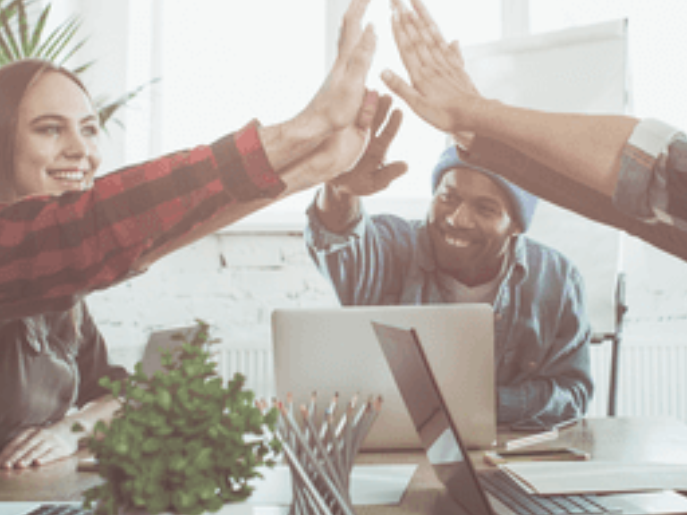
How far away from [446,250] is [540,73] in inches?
51.9

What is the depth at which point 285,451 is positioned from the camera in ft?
3.50

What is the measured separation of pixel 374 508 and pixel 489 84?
2879 millimetres

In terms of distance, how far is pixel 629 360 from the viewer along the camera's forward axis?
405cm

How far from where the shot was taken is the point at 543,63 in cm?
382

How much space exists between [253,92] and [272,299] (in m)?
0.90

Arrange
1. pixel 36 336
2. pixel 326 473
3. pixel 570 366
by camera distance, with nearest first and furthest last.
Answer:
pixel 326 473 < pixel 36 336 < pixel 570 366

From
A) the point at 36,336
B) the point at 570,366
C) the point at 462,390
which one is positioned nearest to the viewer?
the point at 462,390

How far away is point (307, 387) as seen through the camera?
156 cm

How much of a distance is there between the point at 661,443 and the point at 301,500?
0.78 m

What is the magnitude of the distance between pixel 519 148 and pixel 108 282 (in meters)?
0.71

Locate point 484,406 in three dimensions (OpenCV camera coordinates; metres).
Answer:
(0.22, 0.23, 1.58)

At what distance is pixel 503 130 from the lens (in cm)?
138

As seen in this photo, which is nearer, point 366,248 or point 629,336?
point 366,248

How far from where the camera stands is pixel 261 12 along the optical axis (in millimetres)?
4447

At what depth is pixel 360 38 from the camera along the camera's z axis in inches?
70.1

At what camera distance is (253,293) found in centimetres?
420

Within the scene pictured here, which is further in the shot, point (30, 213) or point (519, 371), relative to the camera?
point (519, 371)

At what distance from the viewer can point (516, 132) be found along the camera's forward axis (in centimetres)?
134

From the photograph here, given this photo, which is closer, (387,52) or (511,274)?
(511,274)

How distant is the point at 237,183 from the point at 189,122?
2831 millimetres

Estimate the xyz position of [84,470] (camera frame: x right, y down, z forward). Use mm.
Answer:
(-358, 298, 1537)

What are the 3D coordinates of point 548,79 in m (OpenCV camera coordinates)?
(0.77, -0.67, 3.79)
